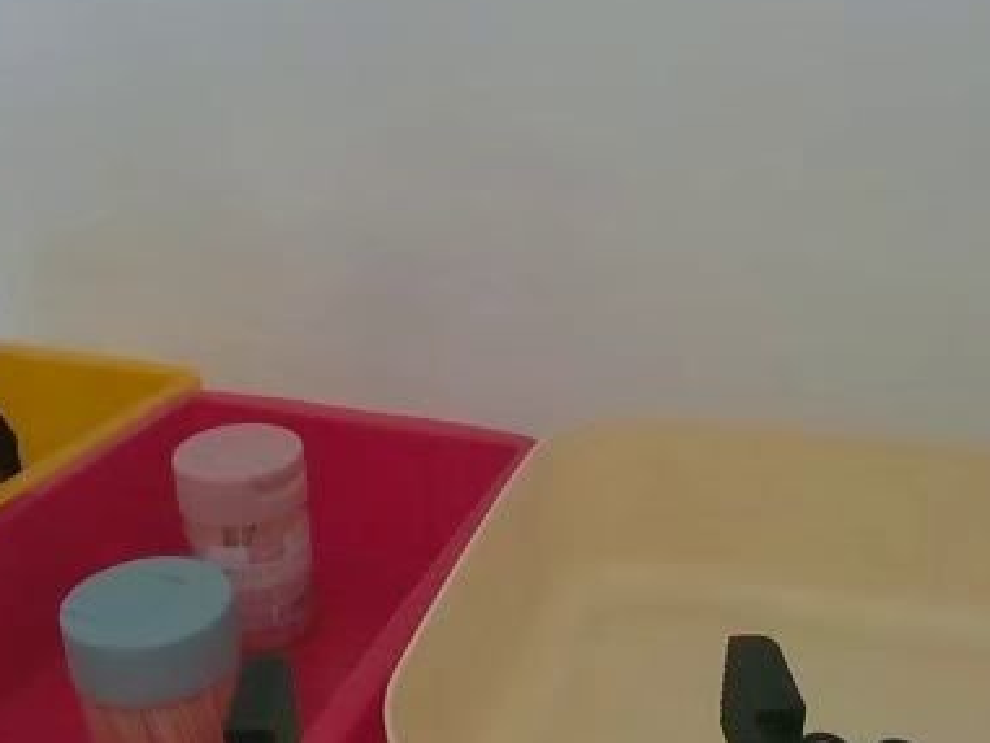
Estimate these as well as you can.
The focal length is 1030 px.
Confirm or deny: the grey-blue lid seen at (149,627) is wider than 0.075 metres.
[A] No [B] Yes

A

Say how far the grey-blue lid seen at (149,627) is from the yellow bin seen at (63,401).
[A] 0.47 metres [B] 0.16 metres [C] 0.28 metres

C

how far away is the yellow bin seen at (63,401) from the camera in this shot
[A] 0.89 metres [B] 0.52 metres [C] 1.51 metres

B

